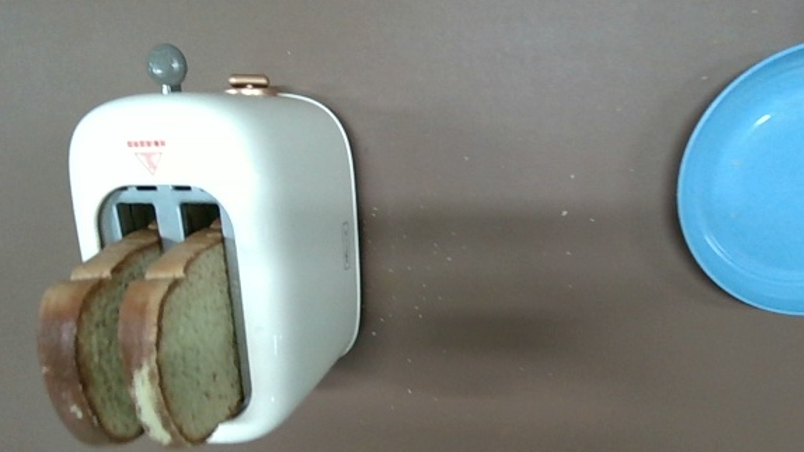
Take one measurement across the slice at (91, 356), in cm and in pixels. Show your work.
Physical size ≈ 10.1 cm
Edge pixels: (82, 440), (103, 249)
Size in pixels = √((103 − 82)² + (440 − 249)²) = 192 px
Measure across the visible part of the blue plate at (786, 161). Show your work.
Physical size ≈ 19.2 cm
Edge pixels: (784, 51), (784, 312)
Size in pixels = 312 − 51 = 261 px
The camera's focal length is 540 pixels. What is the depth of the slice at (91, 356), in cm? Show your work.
Distance from the camera = focal length × physical size / size in pixels = 540 × 10.1 / 192 = 28.4 cm
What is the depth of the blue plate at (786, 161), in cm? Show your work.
Distance from the camera = focal length × physical size / size in pixels = 540 × 19.2 / 261 = 39.7 cm
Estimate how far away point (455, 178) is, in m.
0.443
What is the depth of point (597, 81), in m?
0.409
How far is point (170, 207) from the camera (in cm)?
31.6
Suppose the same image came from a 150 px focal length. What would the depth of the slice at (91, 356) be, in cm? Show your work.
Distance from the camera = focal length × physical size / size in pixels = 150 × 10.1 / 192 = 7.9 cm
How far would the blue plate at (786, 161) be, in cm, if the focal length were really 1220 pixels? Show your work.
Distance from the camera = focal length × physical size / size in pixels = 1220 × 19.2 / 261 = 89.7 cm
